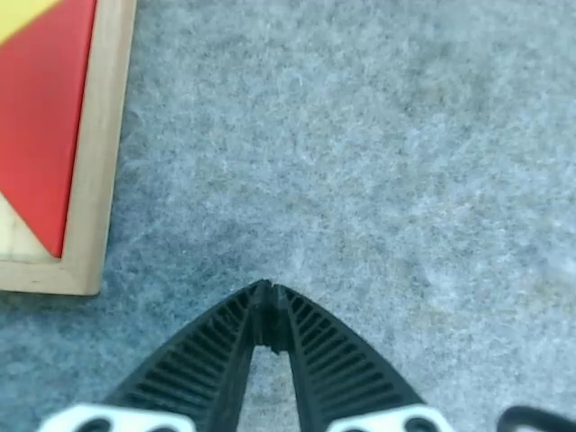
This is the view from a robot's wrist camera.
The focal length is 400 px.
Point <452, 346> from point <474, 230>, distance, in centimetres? My estimate is 4.0 cm.
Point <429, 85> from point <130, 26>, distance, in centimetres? My estimate is 10.8 cm.
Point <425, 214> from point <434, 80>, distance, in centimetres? My estimate is 5.0 cm.
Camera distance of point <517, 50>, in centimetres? Somewhere near 15.1 cm.
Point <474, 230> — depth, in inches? I'd estimate 5.6 in.
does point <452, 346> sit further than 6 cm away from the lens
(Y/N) Y
